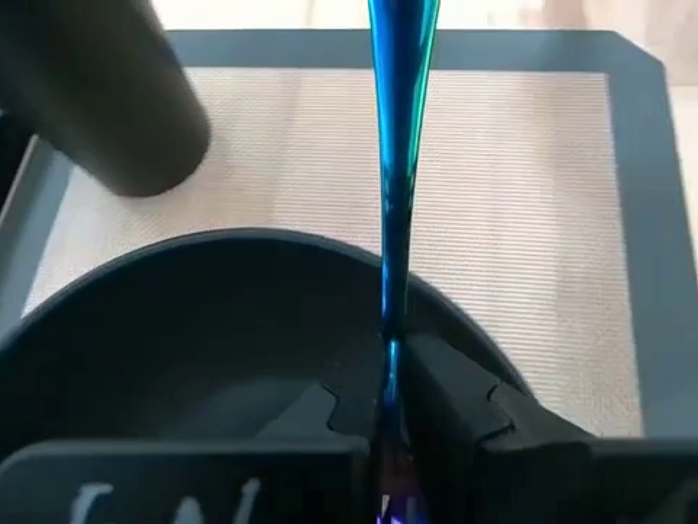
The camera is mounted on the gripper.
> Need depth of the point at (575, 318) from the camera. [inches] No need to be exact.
~7 in.
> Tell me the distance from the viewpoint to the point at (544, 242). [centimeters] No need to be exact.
~18 cm.
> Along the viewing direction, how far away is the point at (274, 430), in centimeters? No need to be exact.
~6 cm.
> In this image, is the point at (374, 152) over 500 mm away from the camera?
No.
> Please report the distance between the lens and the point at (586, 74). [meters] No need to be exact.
~0.21 m.
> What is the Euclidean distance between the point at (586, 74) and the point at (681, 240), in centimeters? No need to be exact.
~8 cm.
